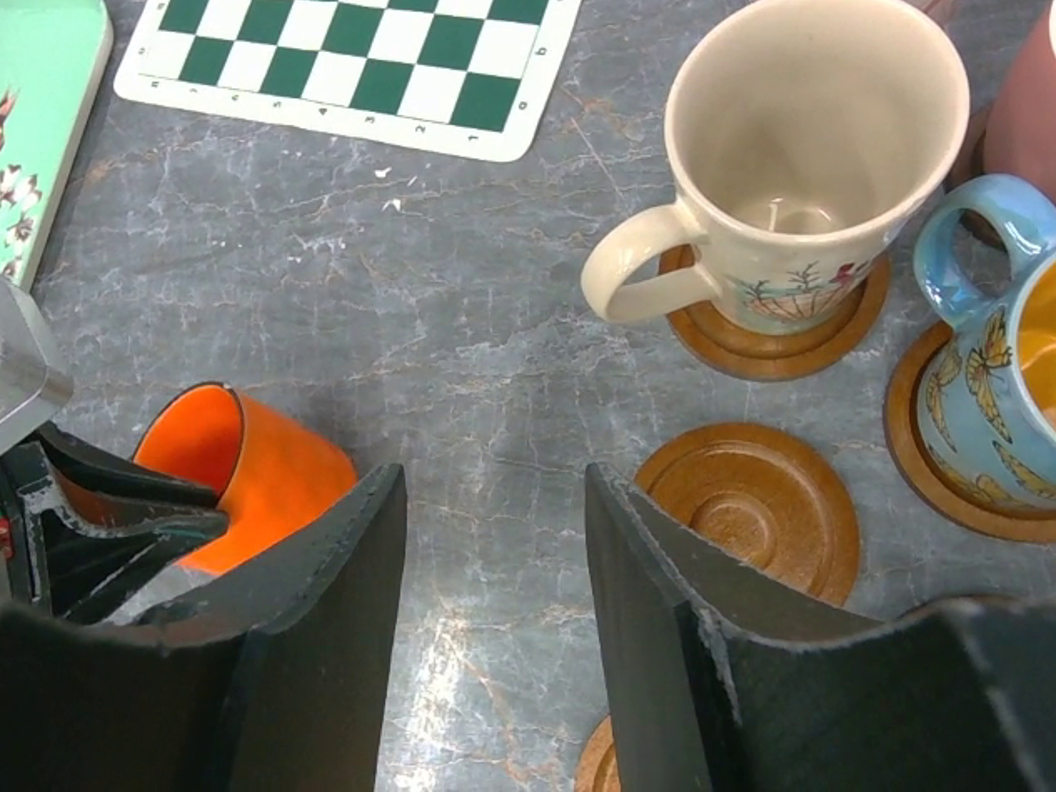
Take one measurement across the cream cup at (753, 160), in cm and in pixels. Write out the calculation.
Actual size ≈ 8.4 cm
Edge pixels: (665, 117), (899, 231)
Size in pixels = sqrt((899 - 665)^2 + (231 - 117)^2) = 260 px
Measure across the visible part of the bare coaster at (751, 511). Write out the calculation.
Actual size ≈ 9.8 cm
Edge pixels: (670, 440), (859, 553)
Size in pixels = sqrt((859 - 670)^2 + (553 - 440)^2) = 220 px
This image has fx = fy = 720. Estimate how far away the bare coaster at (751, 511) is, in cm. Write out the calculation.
Depth = focal length * actual size / size in pixels = 720 * 9.8 / 220 = 32.1 cm
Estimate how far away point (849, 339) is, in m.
0.34
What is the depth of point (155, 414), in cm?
46.1
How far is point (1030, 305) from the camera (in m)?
0.28
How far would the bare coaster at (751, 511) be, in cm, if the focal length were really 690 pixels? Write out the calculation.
Depth = focal length * actual size / size in pixels = 690 * 9.8 / 220 = 30.7 cm
